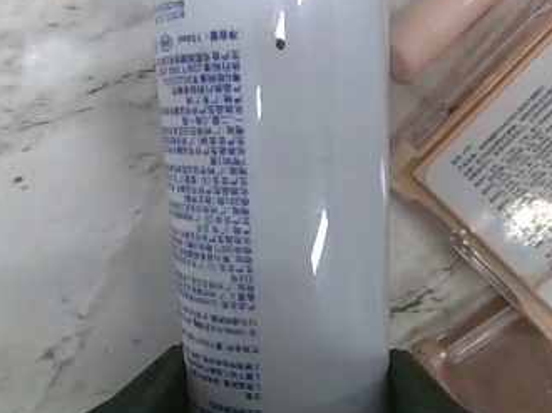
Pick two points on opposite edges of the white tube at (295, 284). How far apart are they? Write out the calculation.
Actual size ≈ 3.9 cm
Opposite edges: (177, 285), (387, 284)
Size in the image = √((387 − 177)² + (285 − 284)²) = 210 px
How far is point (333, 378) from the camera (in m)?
0.118
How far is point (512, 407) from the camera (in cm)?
18.1
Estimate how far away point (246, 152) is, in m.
0.106
